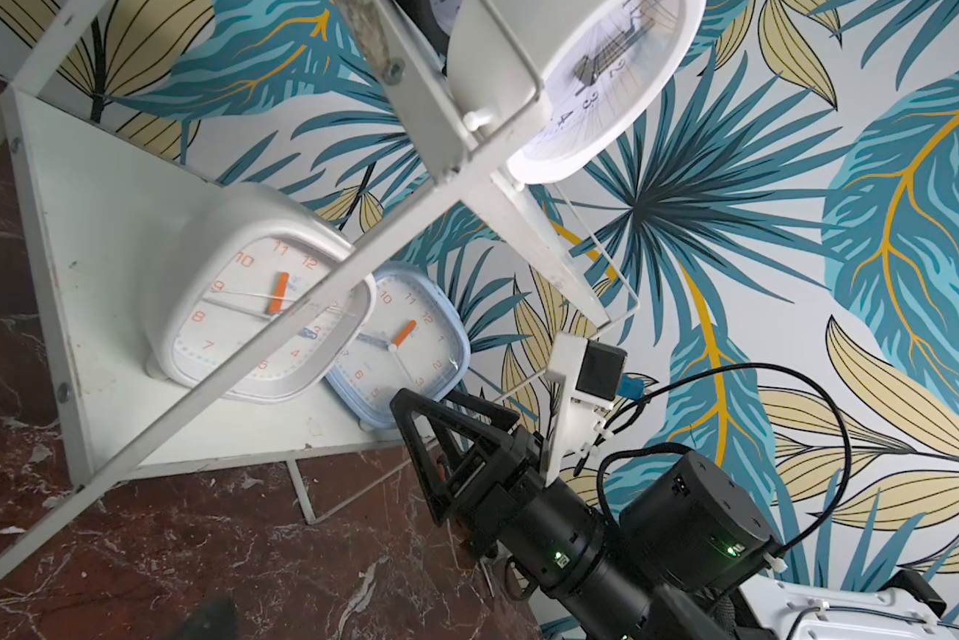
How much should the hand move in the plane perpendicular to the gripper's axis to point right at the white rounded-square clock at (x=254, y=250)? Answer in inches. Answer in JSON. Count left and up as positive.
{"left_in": 3.2, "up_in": 0.9}

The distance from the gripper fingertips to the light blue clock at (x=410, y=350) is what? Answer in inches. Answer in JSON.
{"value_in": 10.0}

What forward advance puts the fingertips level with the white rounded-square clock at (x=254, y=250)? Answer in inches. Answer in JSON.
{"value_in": 5.6}

